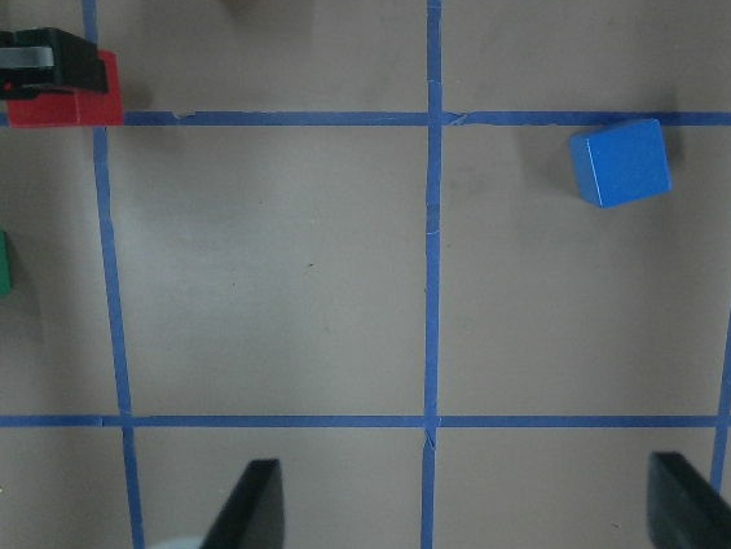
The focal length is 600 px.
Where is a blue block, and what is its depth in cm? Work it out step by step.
Position in the image: (619, 161)
Endpoints: (576, 175), (665, 153)
Size in pixels = sqrt((665 - 576)^2 + (175 - 153)^2) = 92 px
Real size ≈ 6.1 cm
Depth = focal length * real size / size in pixels = 600 * 6.1 / 92 = 39.8 cm
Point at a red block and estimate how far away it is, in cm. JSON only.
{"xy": [75, 109], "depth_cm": 38.7}
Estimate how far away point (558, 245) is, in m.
0.46
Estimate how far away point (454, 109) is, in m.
0.44
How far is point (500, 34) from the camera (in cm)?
42.9
